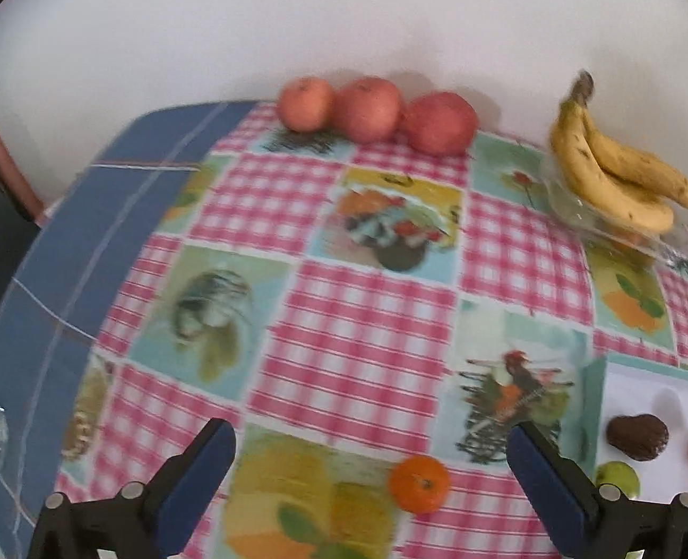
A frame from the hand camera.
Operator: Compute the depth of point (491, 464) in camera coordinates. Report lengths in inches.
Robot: around 6.8in
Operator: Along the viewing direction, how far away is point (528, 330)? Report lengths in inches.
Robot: around 8.6in
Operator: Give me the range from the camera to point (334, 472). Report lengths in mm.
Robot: around 179mm
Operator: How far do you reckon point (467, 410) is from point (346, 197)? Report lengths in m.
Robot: around 0.208m
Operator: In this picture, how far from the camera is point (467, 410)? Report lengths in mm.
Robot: around 195mm
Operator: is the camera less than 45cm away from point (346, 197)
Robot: yes
